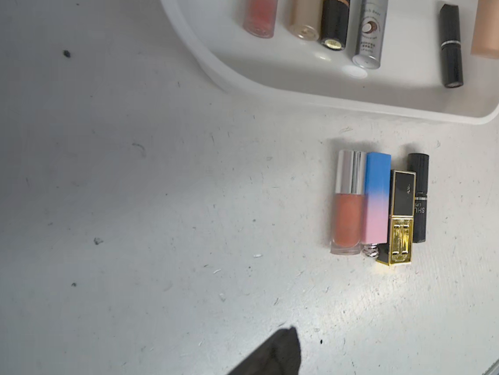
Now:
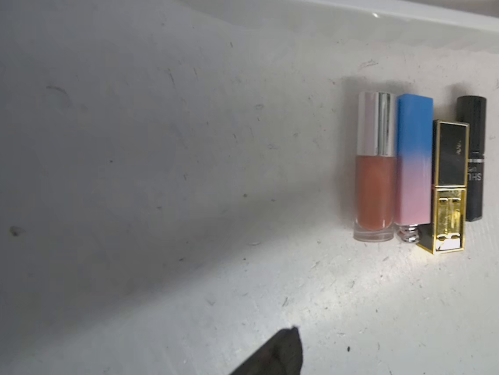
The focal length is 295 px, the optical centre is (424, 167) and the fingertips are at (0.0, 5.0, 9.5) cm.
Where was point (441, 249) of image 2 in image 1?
[395, 262]
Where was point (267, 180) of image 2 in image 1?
[270, 210]
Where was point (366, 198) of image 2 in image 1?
[340, 224]
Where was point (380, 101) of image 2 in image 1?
[353, 157]
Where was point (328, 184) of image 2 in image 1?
[314, 213]
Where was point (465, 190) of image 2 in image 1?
[412, 219]
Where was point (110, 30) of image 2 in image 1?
[176, 108]
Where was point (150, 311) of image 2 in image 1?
[179, 304]
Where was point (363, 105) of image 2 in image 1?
[341, 159]
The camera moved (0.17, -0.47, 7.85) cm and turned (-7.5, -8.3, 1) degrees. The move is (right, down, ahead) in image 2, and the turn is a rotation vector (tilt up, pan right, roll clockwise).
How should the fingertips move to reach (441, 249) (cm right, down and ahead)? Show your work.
In image 1: (395, 262)
Lens distortion: small, but non-square pixels can throw off triangulation
Depth ≈ 18.5 cm
Right of the camera ≈ 1.0 cm
Down from the camera ≈ 4.8 cm
From the fingertips = (right, down, depth) − fingertips = (1.0, 4.8, 18.5) − (0.0, 5.0, 9.5) = (1.0, -0.2, 9.0) cm
If I closed now, would that point be between the fingertips? no
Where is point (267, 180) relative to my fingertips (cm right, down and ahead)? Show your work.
In image 1: (270, 210)
Lens distortion: small
Corrected for the turn = (270, 210) rotated by (7.5, 8.3, -1) degrees = (323, 172)
Shift in x = 323 − 267 = 56 px
Pixels from centre = 323 − 424 = -101 px
Depth = (focal length × move right − pixels from centre × move ahead) / shift = (295 × 0.17 − (-101) × 7.85) / 56 = (50.15 − (-792.85)) / 56 = 843 / 56 = 15.1 cm
Right of the camera = (x − centre x) × depth / focal length = (267 − 424) × 15.1 / 295 = -8.0 cm
Down from the camera = (y − centre y) × depth / focal length = (180 − 167) × 15.1 / 295 = 0.7 cm
From the fingertips = (right, down, depth) − fingertips = (-8.0, 0.7, 15.1) − (0.0, 5.0, 9.5) = (-8.0, -4.3, 5.6) cm
If I closed now, would that point be between the fingertips? no
